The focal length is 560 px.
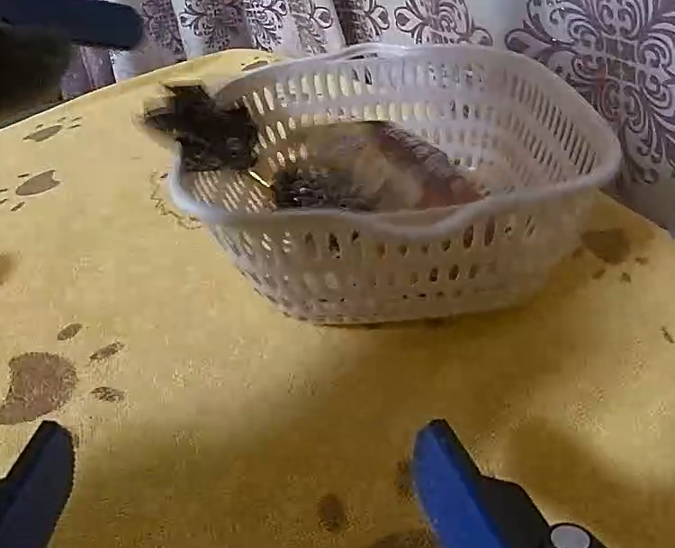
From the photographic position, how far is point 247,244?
17.9 cm

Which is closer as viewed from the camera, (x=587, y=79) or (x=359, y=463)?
(x=359, y=463)

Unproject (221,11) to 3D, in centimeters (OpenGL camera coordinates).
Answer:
(-14.4, 35.7, -67.7)

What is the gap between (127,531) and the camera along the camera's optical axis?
15.1 centimetres

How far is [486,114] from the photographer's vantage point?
28.4 centimetres

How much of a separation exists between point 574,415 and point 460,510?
93mm

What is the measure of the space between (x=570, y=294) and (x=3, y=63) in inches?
8.23

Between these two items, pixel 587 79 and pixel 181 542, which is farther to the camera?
pixel 587 79

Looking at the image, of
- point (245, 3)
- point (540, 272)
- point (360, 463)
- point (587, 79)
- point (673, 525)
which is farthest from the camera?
point (245, 3)

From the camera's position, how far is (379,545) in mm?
144

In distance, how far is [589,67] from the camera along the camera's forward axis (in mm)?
266

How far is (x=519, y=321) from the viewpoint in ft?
0.68

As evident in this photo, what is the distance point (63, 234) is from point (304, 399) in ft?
0.68

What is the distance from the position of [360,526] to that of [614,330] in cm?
11.9

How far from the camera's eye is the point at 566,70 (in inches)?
10.99

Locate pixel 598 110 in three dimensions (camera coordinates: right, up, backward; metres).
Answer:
(0.149, 0.090, -0.275)

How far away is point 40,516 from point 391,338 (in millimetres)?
150

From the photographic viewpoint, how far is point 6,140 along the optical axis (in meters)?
0.49

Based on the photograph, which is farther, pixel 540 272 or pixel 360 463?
pixel 540 272

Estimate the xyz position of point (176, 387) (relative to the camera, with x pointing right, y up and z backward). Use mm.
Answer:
(-61, -44, -203)

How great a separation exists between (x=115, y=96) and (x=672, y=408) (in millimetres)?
586

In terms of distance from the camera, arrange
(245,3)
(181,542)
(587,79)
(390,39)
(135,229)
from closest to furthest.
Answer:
(181,542) → (587,79) → (135,229) → (390,39) → (245,3)

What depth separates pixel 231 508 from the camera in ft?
0.52
